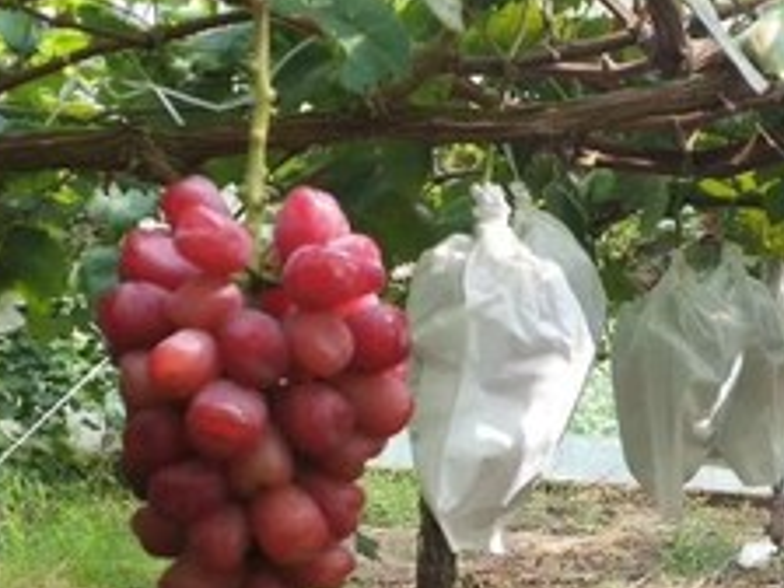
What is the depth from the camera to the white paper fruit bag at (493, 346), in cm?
190.6
